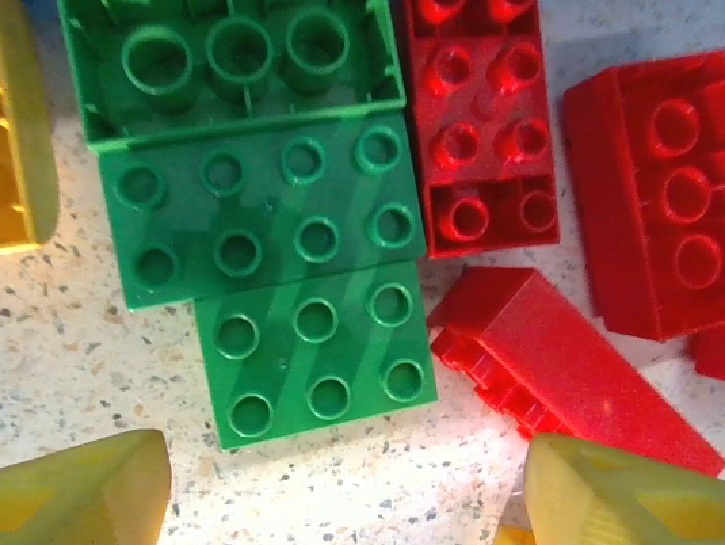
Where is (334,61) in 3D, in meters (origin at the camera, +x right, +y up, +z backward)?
(-0.006, 0.043, -0.106)

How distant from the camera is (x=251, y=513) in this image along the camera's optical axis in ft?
0.417

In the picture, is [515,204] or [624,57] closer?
[515,204]

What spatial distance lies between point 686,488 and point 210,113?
10.4 cm

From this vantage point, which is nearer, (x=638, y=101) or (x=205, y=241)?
(x=205, y=241)

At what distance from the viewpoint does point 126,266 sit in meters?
0.101

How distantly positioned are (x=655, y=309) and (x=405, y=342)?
0.058 metres

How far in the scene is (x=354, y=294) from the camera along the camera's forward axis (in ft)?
0.362

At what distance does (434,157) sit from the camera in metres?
0.114

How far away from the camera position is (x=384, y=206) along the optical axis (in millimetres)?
108

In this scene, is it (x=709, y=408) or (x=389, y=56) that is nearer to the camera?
(x=389, y=56)

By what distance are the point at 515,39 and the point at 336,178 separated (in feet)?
0.169

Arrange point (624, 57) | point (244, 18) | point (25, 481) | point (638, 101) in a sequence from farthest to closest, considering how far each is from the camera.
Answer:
1. point (624, 57)
2. point (638, 101)
3. point (244, 18)
4. point (25, 481)

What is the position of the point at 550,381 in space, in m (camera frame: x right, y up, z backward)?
(0.038, -0.022, -0.109)

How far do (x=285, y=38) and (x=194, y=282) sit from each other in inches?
2.10

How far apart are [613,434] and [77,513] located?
10.0 centimetres

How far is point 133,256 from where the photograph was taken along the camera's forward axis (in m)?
0.100

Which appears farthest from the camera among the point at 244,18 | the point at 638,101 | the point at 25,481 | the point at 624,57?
the point at 624,57

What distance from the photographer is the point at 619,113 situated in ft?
0.395

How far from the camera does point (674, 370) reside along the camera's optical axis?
151mm

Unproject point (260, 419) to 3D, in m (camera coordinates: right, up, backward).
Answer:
(-0.021, -0.030, -0.107)

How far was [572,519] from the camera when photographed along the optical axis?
0.255 ft
